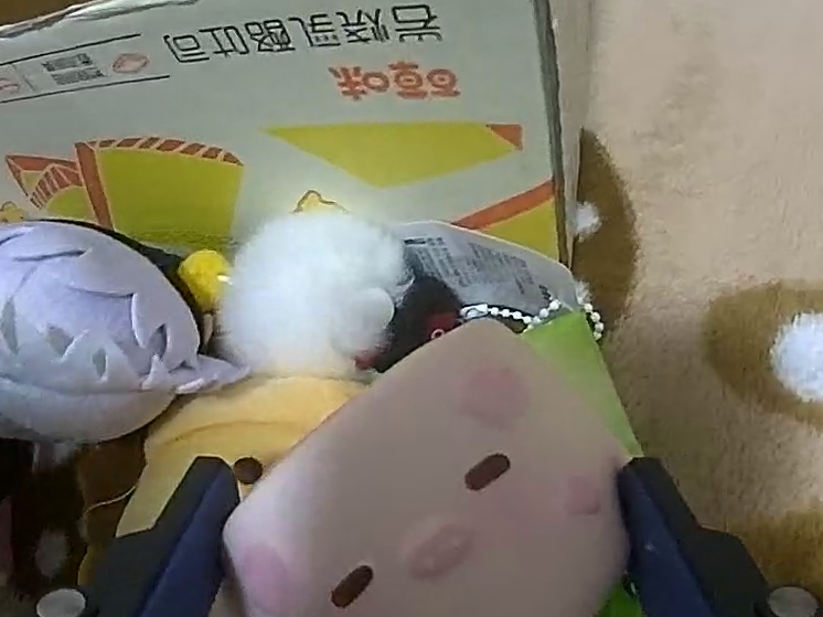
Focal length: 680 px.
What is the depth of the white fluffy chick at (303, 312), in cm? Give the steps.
Actual size ~ 4.3 cm
Edges: (279, 375), (344, 212)
Size in the image = sqrt((344 - 279)**2 + (375 - 212)**2) = 175 px
Distance = focal length * actual size / size in the image = 680 * 4.3 / 175 = 16.7 cm
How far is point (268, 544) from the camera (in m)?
0.09
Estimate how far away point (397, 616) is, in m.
0.09
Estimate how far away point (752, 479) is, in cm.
15.6
